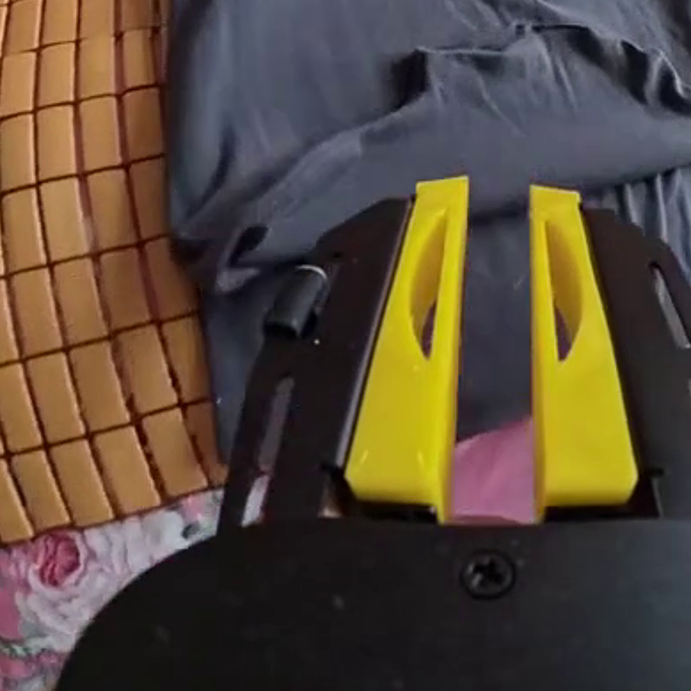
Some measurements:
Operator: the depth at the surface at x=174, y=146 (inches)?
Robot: 10.4 inches
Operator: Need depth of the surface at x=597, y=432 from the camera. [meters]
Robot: 0.068 meters
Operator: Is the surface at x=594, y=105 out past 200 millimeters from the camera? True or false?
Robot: true
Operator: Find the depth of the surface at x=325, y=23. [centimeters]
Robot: 29.5 centimeters
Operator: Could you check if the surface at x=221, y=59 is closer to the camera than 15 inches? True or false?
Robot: true
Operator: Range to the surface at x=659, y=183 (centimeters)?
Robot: 31.7 centimeters
